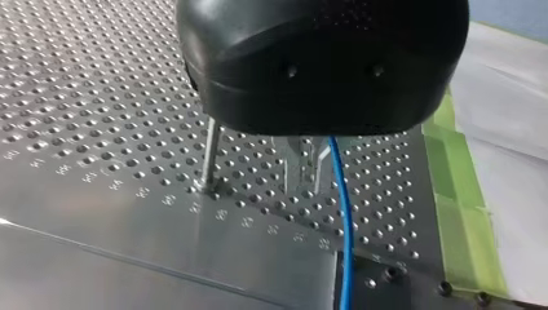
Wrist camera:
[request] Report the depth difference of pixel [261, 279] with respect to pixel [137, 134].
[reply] -7.2 cm
